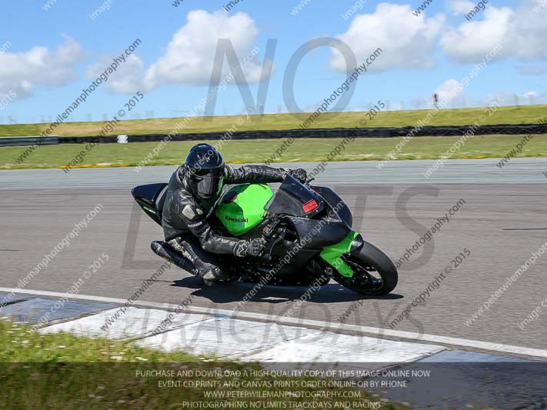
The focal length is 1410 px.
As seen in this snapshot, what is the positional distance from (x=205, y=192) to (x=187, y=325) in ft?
6.49

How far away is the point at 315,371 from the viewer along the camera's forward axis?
896 cm

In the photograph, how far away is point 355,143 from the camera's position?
61.6m

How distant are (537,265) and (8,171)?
118ft

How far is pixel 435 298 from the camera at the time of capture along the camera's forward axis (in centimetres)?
1321

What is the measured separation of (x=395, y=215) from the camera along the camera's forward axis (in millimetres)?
23471

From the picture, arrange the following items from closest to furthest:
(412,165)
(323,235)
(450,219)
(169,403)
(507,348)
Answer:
(169,403) → (507,348) → (323,235) → (450,219) → (412,165)

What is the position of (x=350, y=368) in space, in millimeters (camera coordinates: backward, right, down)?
(-9130, 497, 1053)

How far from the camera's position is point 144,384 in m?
8.61

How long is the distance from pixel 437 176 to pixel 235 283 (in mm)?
20013

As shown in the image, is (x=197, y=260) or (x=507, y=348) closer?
(x=507, y=348)

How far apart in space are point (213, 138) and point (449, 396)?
200 ft

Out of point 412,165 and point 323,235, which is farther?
point 412,165

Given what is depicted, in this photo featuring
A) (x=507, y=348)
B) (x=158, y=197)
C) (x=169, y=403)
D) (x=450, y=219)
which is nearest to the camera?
(x=169, y=403)

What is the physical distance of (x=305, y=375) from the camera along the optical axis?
8.74m

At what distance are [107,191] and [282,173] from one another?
20.1m

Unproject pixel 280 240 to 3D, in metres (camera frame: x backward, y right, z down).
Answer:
(-12.77, 0.06, 0.32)

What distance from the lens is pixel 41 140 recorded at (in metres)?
72.0

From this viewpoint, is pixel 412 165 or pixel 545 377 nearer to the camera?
pixel 545 377

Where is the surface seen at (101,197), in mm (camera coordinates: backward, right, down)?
(-32184, -3917, -175)

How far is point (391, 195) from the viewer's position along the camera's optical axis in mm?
28531

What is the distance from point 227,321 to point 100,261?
6514mm

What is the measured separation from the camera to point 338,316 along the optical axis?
1211 centimetres
